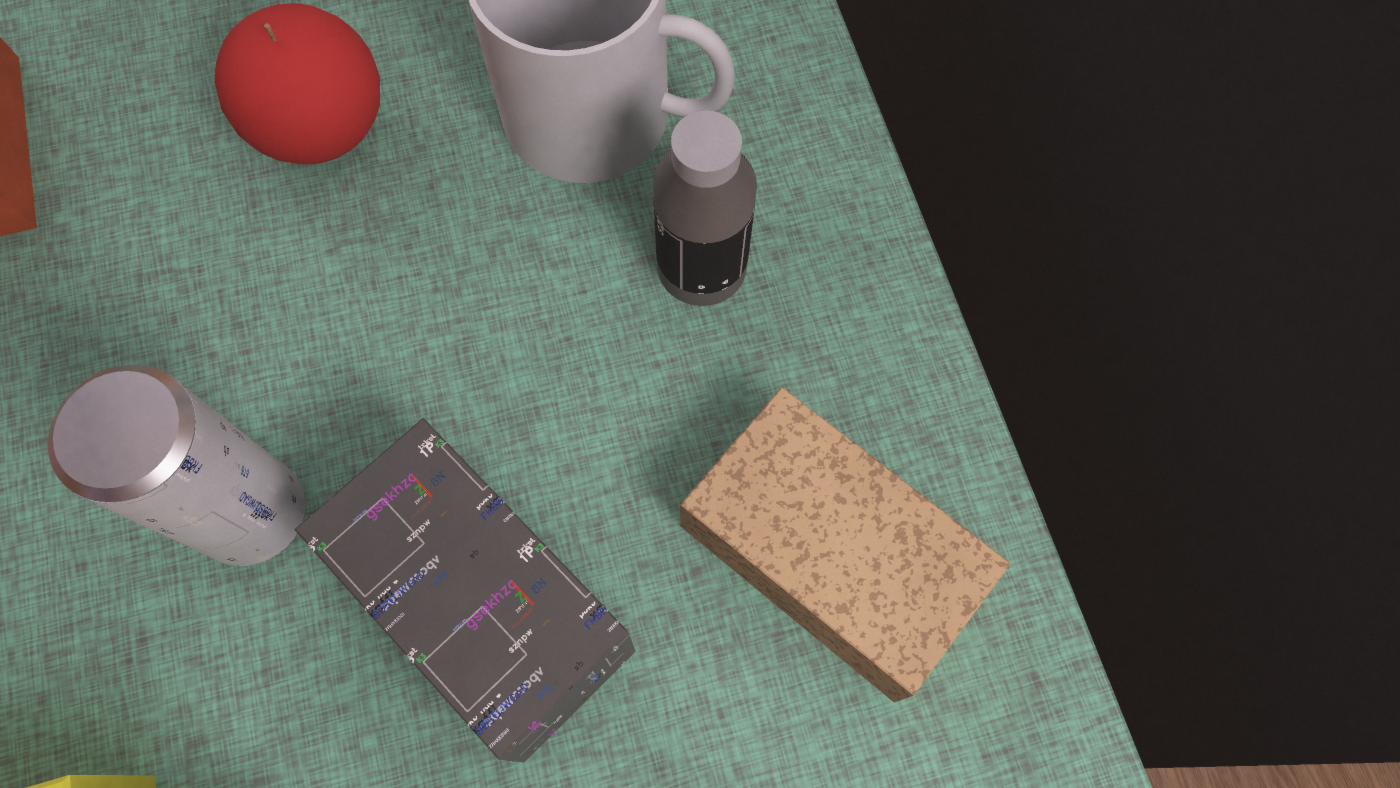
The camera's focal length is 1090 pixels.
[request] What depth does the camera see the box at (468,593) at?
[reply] The depth is 43.8 centimeters.
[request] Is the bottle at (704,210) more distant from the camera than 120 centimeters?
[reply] No.
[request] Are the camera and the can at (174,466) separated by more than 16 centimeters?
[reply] Yes.
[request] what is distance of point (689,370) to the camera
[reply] Close to 55.1 centimeters.
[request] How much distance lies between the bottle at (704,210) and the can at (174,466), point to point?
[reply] Looks like 23.6 centimeters.
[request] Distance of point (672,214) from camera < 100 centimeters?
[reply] Yes.
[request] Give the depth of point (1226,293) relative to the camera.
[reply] Estimated at 66.9 centimeters.
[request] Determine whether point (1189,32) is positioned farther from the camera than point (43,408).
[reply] Yes.
